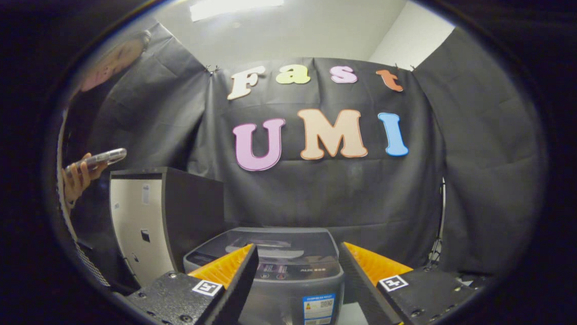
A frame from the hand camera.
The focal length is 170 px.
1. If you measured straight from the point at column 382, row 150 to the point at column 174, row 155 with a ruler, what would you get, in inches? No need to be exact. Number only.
43
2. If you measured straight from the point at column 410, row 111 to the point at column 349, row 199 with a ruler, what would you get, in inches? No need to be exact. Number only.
29
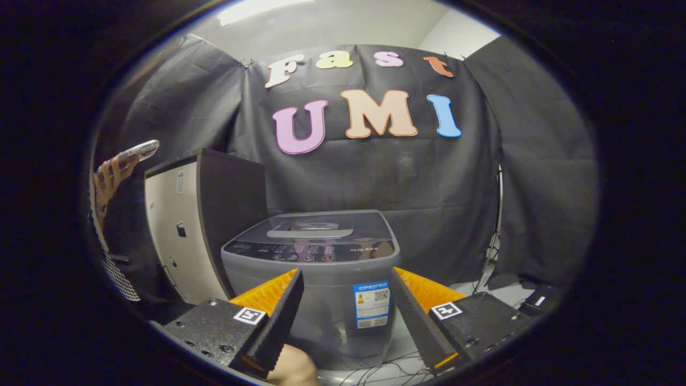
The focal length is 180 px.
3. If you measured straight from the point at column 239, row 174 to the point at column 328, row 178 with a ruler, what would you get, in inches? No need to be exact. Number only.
16
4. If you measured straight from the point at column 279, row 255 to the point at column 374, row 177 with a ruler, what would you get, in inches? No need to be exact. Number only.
22
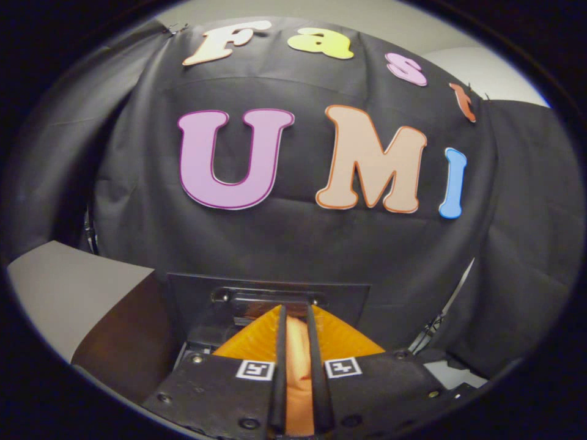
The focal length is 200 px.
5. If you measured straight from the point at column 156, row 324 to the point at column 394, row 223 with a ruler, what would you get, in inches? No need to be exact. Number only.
24
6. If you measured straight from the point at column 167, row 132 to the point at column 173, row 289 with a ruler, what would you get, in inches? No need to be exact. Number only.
18
